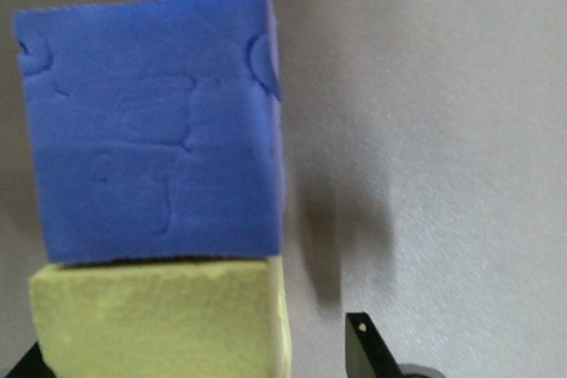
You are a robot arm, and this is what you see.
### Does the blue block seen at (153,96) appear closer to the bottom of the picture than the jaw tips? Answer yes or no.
No.

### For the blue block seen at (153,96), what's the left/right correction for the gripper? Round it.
0.01 meters left.

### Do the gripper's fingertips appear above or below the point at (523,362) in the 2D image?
Above.

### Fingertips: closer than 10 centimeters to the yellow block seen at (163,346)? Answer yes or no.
yes

